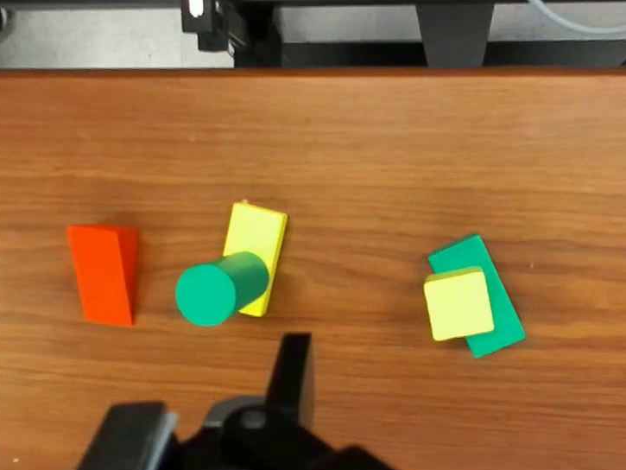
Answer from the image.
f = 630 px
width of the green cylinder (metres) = 0.03
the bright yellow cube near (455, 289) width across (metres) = 0.03
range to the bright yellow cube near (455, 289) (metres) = 0.31
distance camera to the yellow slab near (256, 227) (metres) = 0.36
